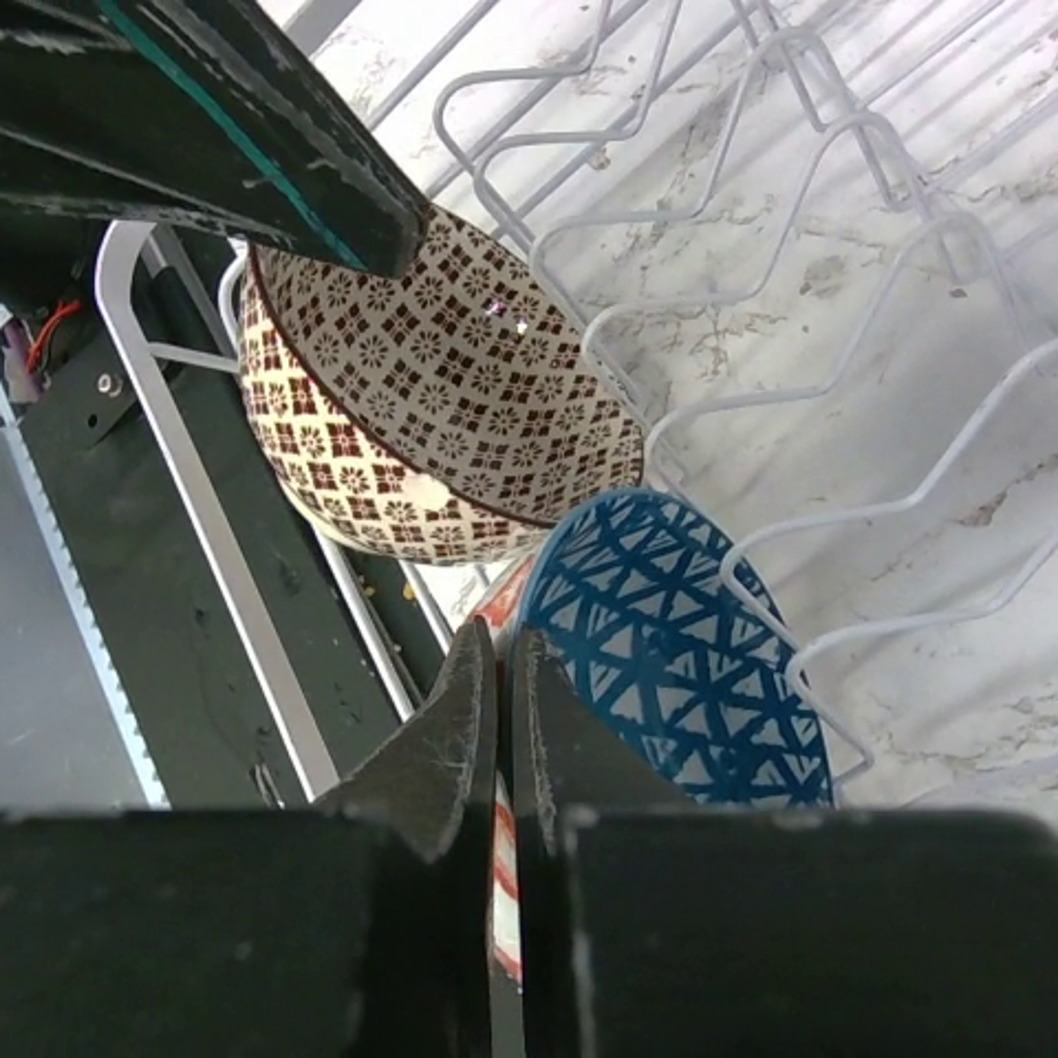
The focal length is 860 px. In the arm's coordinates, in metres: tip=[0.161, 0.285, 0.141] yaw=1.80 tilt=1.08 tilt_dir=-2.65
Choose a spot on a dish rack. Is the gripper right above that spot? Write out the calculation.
Dish rack: pixel (887, 258)
Going straight down, the gripper lands at: (633, 653)
Offset right in the picture ≈ 0.061 m
Offset up in the picture ≈ 0.114 m
Picture right, in the arm's axes = (cos(yaw), sin(yaw)) = (cos(1.80), sin(1.80)) = (-0.227, 0.974)
Picture up, in the arm's axes = (-sin(yaw), cos(yaw)) = (-0.974, -0.227)
Move = offset right * picture right + offset up * picture up = 0.061 * (-0.227, 0.974) + 0.114 * (-0.974, -0.227) = (-0.125, 0.034) m
Goal = tip + move = (0.161, 0.285) + (-0.125, 0.034) = (0.036, 0.319) m
Length of the move = sqrt((-0.125)^2 + 0.034^2) = 0.130 m
Lined up (within 0.02 m)? 0.130 >= 0.02, so no
